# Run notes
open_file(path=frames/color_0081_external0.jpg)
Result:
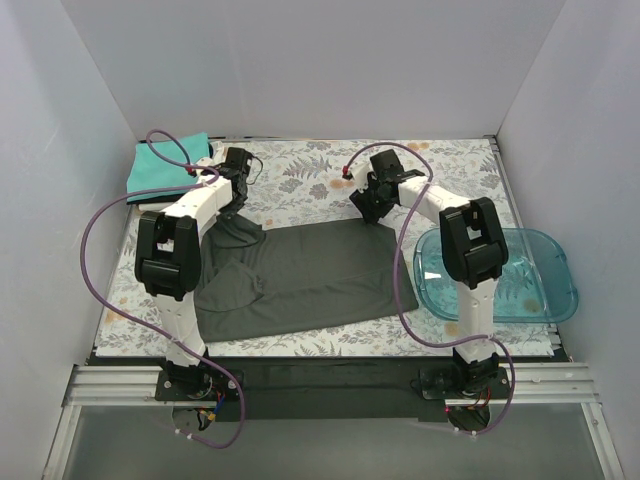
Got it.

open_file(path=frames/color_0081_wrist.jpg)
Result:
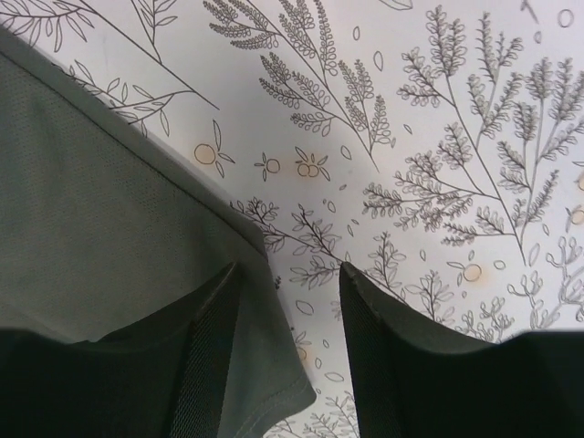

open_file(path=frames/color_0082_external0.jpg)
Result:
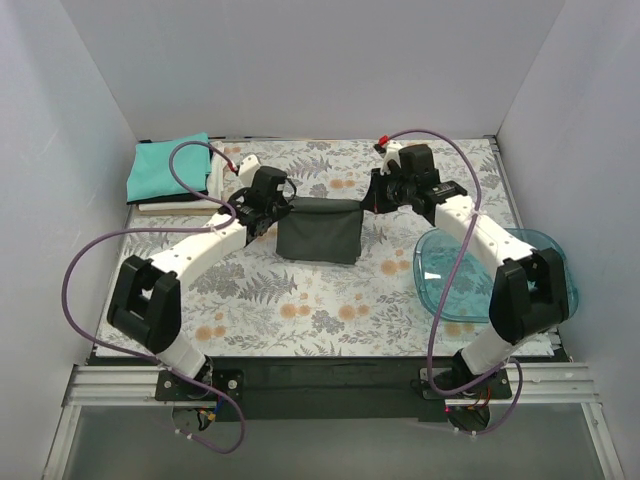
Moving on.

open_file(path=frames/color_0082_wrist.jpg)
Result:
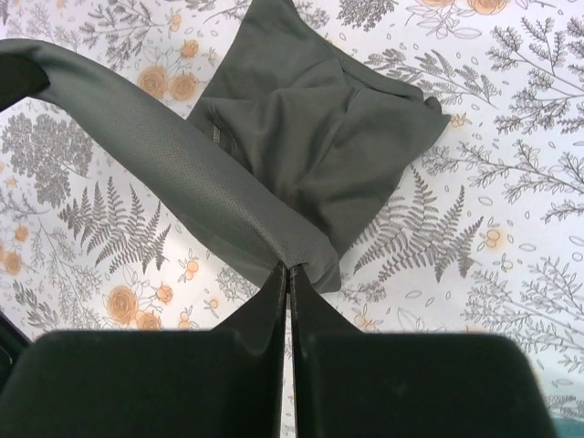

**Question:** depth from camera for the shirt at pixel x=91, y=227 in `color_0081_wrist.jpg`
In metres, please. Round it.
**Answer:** About 0.15 m from the camera.

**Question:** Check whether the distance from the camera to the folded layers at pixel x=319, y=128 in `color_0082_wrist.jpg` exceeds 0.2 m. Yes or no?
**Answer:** Yes.

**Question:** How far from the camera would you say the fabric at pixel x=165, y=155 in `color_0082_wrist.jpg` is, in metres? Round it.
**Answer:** Around 0.17 m.

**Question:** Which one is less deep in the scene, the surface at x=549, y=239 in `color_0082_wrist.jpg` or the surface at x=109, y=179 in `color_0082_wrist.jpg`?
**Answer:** The surface at x=549, y=239 in `color_0082_wrist.jpg` is closer to the camera.

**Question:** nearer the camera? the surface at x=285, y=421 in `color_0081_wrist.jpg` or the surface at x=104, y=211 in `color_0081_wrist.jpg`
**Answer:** the surface at x=104, y=211 in `color_0081_wrist.jpg`

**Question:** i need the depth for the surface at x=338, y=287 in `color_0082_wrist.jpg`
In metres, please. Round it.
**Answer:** Estimated at 0.30 m.

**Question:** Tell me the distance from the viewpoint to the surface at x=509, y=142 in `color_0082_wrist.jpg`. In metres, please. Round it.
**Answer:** I'd say 0.27 m.

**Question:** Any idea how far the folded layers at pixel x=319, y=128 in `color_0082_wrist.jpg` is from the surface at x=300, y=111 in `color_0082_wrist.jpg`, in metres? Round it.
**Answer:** Roughly 0.02 m in a straight line.

